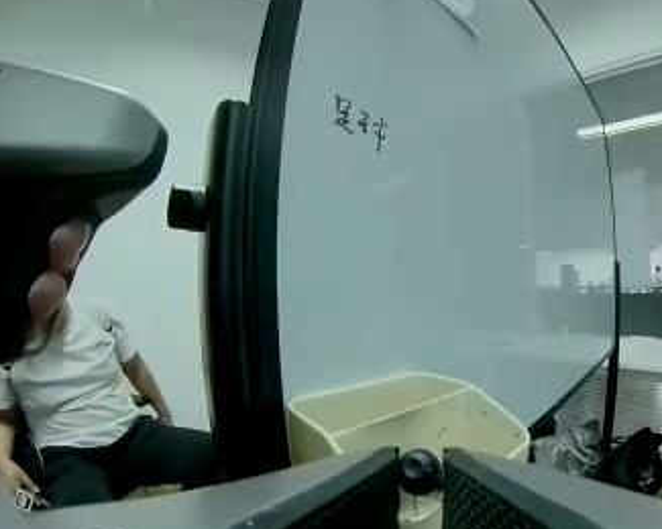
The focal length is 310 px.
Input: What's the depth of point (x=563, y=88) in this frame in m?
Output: About 0.580 m.
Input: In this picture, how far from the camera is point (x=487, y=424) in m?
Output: About 0.165 m.
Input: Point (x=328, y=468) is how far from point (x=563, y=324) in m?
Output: I get 0.551 m.
